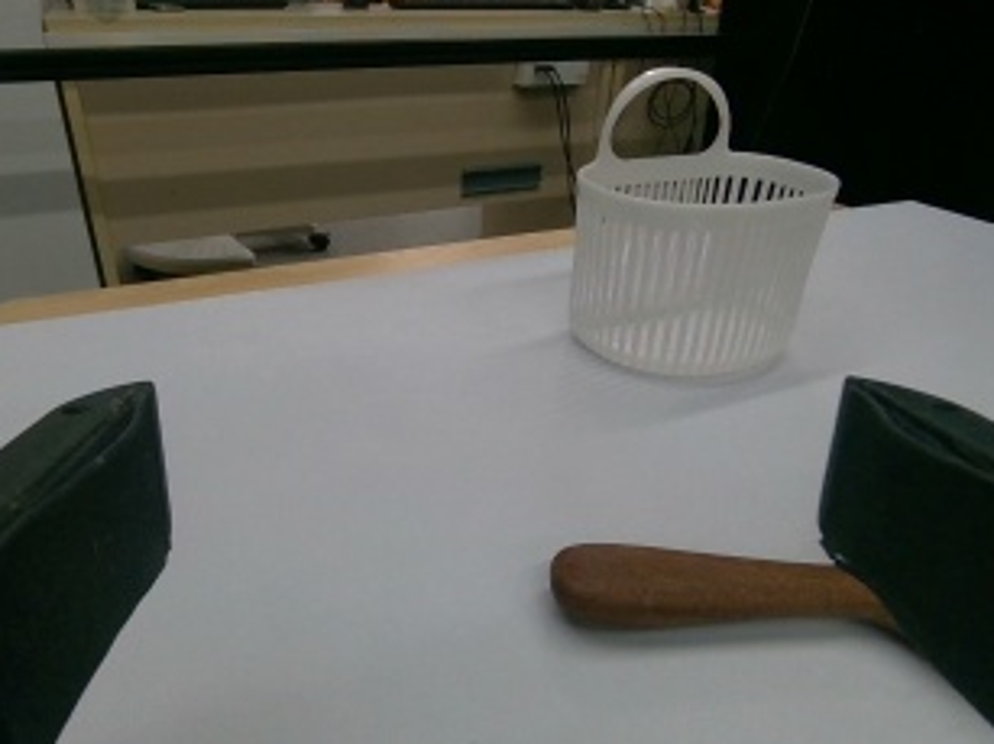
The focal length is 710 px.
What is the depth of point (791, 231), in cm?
33.4
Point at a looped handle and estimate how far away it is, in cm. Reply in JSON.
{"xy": [668, 72], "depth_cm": 38.0}
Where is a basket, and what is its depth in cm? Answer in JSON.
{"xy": [700, 224], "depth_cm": 32.2}
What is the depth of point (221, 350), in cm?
39.1
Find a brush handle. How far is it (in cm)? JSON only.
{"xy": [649, 587], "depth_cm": 21.8}
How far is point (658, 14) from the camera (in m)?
1.542
